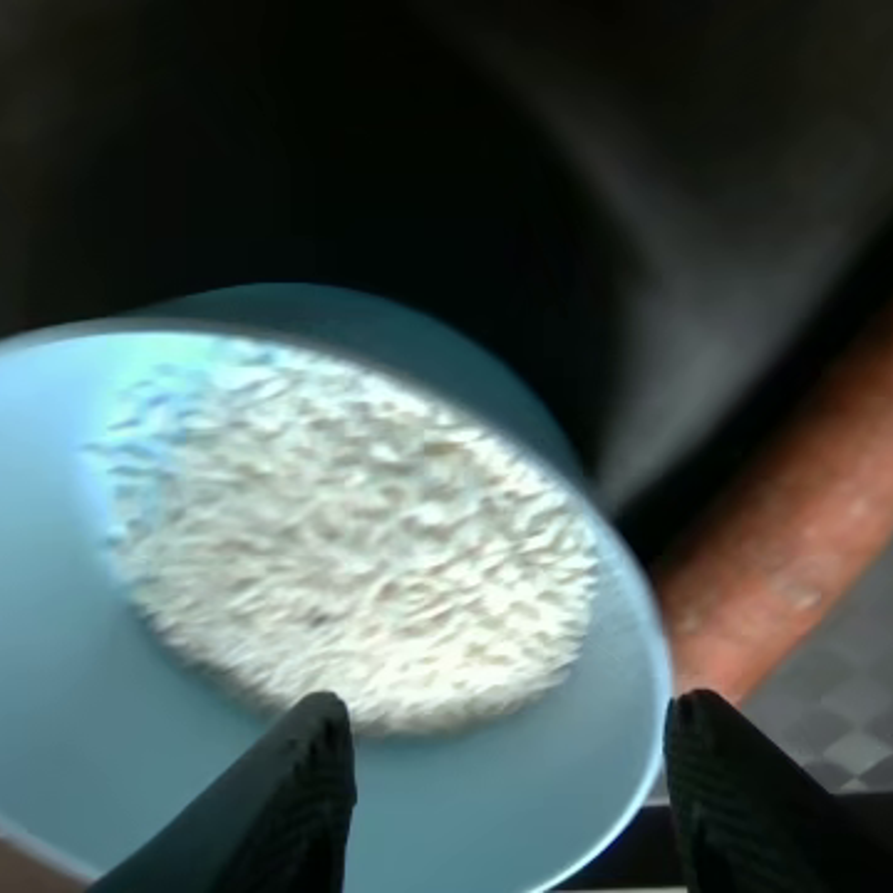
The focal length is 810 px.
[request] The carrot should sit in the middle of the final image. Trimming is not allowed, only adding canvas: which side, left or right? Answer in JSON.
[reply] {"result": "right"}
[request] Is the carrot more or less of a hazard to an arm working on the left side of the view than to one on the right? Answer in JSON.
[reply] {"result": "less"}
